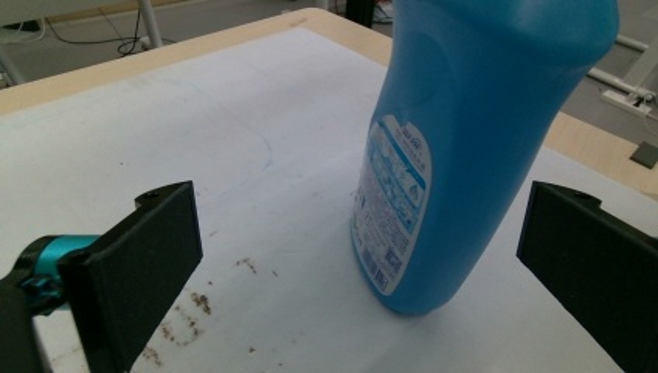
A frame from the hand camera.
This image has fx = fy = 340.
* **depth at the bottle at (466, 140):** 4 inches
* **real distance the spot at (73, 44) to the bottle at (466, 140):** 86 inches
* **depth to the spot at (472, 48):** 4 inches
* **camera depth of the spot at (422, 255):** 6 inches
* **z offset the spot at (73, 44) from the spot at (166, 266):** 63 inches
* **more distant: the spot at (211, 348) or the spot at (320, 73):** the spot at (320, 73)
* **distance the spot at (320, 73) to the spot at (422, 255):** 11 inches
